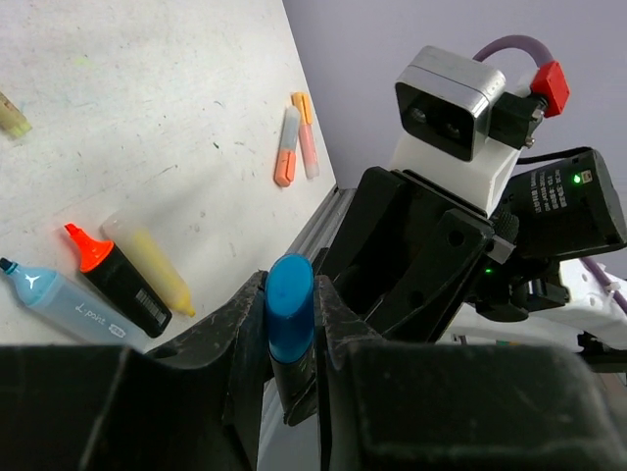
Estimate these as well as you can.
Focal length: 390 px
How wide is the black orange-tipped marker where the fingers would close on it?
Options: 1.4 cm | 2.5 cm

2.5 cm

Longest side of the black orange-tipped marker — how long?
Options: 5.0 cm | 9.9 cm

9.9 cm

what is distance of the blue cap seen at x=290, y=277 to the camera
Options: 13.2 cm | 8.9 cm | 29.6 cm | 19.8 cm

13.2 cm

